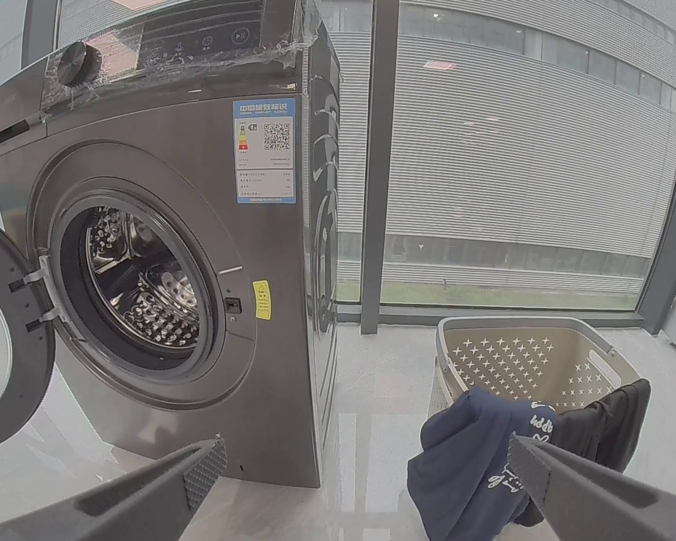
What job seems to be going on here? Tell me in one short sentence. It looks like laundry is being moved between a basket and a washing machine.
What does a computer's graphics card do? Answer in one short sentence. It processes images and video so they can be shown on a screen.
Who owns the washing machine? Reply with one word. Unknown
Depth to point 300,183, please. Reply in plain English. The camera is 12.6 inches from point 300,183.
in the picture how much farther away the steel drum located at 140,281 is than point 331,89
Reply in plain English. About 7.8 inches.
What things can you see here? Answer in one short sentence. I can see a washing machine, a laundry basket, some dark clothes, large windows and a gripper's jaws.
How far are point 277,505 and the steel drum located at 140,281 from each other? Reply in plain English. Approximately 23.6 inches.
